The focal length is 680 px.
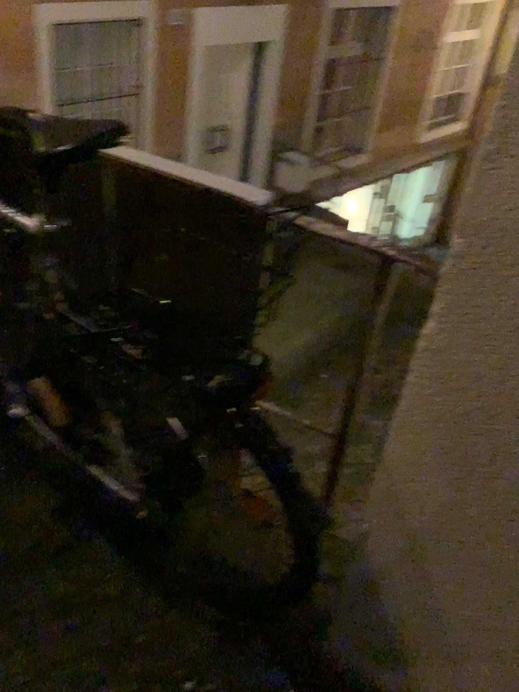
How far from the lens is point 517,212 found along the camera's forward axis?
830mm

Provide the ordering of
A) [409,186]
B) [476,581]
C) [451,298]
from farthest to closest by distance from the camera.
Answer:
1. [476,581]
2. [451,298]
3. [409,186]

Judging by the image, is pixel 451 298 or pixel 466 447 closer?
pixel 451 298

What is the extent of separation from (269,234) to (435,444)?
1.67 ft

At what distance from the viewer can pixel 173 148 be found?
138cm

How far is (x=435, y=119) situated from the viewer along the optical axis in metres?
0.84

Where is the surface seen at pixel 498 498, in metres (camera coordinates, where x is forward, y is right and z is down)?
(1.02, 0.36, 0.23)

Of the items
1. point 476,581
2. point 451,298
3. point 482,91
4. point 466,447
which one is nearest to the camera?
point 482,91

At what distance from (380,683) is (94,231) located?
3.75ft

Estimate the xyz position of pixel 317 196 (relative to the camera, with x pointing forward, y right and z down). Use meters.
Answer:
(1.20, 0.10, -0.27)

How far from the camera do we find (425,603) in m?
1.22

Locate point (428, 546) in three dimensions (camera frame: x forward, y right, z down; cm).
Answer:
(115, 28, 34)

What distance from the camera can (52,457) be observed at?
6.12 feet

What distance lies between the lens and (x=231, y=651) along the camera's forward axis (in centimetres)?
148

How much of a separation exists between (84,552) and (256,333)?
797 millimetres

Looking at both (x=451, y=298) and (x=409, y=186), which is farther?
(x=451, y=298)

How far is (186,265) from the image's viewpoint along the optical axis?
148cm

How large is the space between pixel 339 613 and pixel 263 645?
0.20 meters

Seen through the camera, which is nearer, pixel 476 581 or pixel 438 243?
pixel 438 243

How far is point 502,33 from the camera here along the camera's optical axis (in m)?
0.74

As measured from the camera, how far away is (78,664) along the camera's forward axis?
1407mm

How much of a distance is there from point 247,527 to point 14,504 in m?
0.60

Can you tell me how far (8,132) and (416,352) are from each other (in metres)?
1.07
